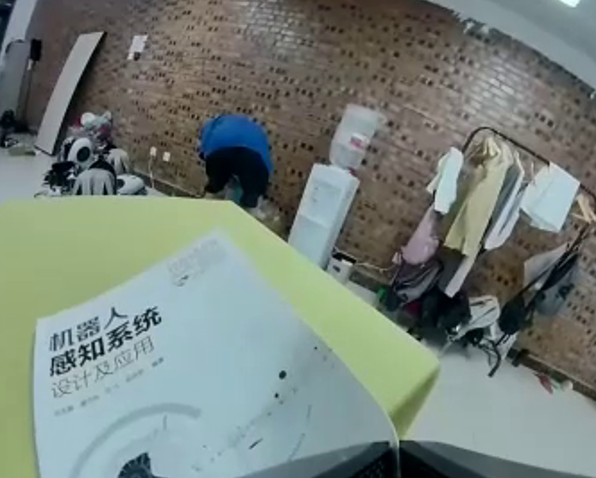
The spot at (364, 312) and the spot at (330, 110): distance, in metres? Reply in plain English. Measured point to point, the spot at (364, 312) and the spot at (330, 110) are 2.2 metres apart.
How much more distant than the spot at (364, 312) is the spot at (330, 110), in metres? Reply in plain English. With the spot at (364, 312) set to zero depth, the spot at (330, 110) sits at 1.9 metres.
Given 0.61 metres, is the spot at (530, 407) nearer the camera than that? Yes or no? no
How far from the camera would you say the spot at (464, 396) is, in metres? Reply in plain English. From where the picture was taken, the spot at (464, 396) is about 1.3 metres away.
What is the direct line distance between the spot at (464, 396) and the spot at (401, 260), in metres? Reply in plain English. The 3D distance between the spot at (464, 396) and the spot at (401, 260) comes to 1.0 metres.
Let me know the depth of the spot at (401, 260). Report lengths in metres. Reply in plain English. From the viewpoint of this photo, the spot at (401, 260) is 1.8 metres away.
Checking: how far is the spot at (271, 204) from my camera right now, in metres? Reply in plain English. The estimated depth of the spot at (271, 204) from the camera is 2.3 metres.
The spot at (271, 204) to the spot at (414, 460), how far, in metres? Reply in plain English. Measured in 3D, the distance from the spot at (271, 204) to the spot at (414, 460) is 2.3 metres.
